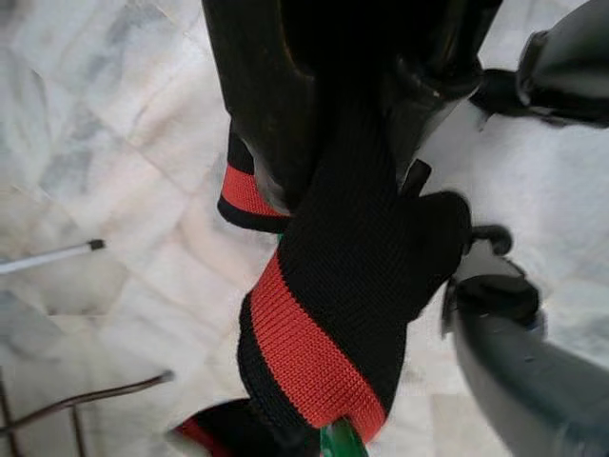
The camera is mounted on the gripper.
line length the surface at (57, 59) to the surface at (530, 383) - 108.8 centimeters
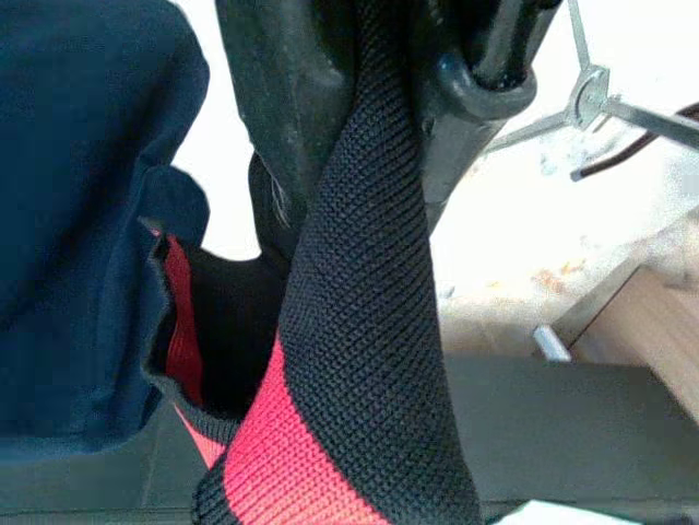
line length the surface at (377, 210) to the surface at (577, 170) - 105.3 centimeters
